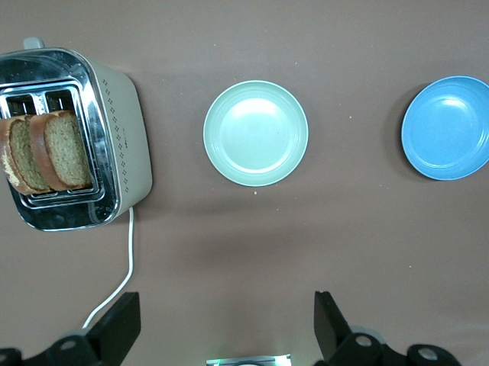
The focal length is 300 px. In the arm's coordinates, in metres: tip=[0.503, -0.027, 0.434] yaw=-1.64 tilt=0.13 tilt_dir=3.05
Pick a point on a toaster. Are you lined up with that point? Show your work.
Toaster: at (43, 80)
Going straight down, the gripper lands at: (242, 170)
Offset right in the picture ≈ -0.253 m
Offset up in the picture ≈ 0.155 m
Picture right, in the arm's axes = (cos(yaw), sin(yaw)) = (cos(-1.64), sin(-1.64)) = (-0.069, -0.998)
Picture up, in the arm's axes = (-sin(yaw), cos(yaw)) = (0.998, -0.069)
Move = offset right · picture right + offset up · picture up = -0.253 · (-0.069, -0.998) + 0.155 · (0.998, -0.069) = (0.172, 0.242) m
Goal = tip + move = (0.503, -0.027) + (0.172, 0.242) = (0.675, 0.215) m
Distance to move = √(0.172² + 0.242²) = 0.297 m
Lined up (within 0.02 m)? 0.297 ≥ 0.02, so no
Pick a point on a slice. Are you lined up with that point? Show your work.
Slice: at (56, 140)
Going straight down, the gripper lands at: (242, 170)
Offset right in the picture ≈ -0.232 m
Offset up in the picture ≈ 0.077 m
Picture right, in the arm's axes = (cos(yaw), sin(yaw)) = (cos(-1.64), sin(-1.64)) = (-0.069, -0.998)
Picture up, in the arm's axes = (-sin(yaw), cos(yaw)) = (0.998, -0.069)
Move = offset right · picture right + offset up · picture up = -0.232 · (-0.069, -0.998) + 0.077 · (0.998, -0.069) = (0.093, 0.226) m
Goal = tip + move = (0.503, -0.027) + (0.093, 0.226) = (0.596, 0.199) m
Distance to move = √(0.093² + 0.226²) = 0.244 m
Lined up (within 0.02 m)? 0.244 ≥ 0.02, so no
